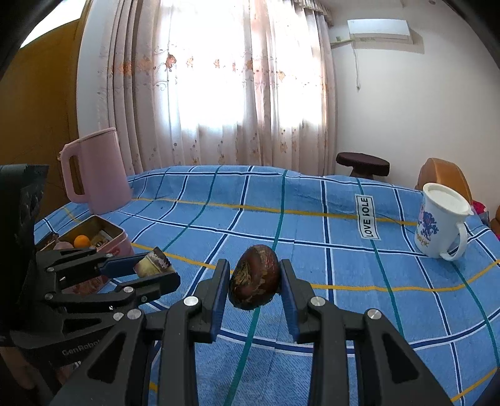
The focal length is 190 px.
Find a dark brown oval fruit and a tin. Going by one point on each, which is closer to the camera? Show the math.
Dark brown oval fruit: at (255, 281), depth ≈ 10.1 cm
Tin: at (117, 242), depth ≈ 21.4 cm
Depths: 10.1 < 21.4
Closer to the camera: dark brown oval fruit
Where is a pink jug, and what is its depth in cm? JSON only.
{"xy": [97, 168], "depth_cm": 35.4}
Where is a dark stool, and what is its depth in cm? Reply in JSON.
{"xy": [362, 162], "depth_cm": 159.6}
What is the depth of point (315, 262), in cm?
23.0
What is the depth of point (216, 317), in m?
0.073
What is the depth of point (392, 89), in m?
1.378
